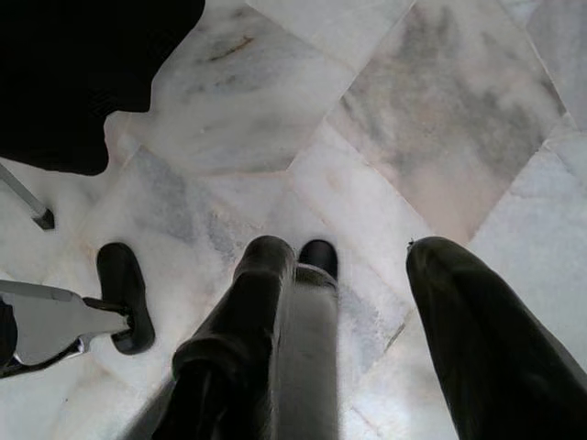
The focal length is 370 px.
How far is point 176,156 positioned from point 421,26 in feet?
1.591

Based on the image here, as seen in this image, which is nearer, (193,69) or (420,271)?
(420,271)

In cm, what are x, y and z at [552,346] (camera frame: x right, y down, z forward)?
(4.2, 2.2, 6.0)

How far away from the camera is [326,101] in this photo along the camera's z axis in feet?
2.102

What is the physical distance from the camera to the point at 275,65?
0.653 meters

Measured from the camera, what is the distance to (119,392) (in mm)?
645

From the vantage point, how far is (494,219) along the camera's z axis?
0.607 metres

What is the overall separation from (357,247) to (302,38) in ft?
1.249

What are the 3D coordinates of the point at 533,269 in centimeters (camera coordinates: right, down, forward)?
(39.1, 9.3, 60.0)

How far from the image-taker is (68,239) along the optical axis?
66.7cm

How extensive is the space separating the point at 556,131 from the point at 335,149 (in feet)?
1.200

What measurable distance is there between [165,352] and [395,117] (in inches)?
22.43

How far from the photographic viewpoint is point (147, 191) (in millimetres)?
660

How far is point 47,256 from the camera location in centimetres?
66.8

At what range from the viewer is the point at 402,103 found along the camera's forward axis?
629 millimetres

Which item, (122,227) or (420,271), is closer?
(420,271)

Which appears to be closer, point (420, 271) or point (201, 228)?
point (420, 271)

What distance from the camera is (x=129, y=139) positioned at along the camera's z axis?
67.0 centimetres

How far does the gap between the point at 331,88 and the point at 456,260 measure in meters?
0.605

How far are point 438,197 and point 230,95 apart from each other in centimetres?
40.3

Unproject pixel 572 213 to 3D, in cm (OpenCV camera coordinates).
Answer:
(45.5, 0.0, 59.9)
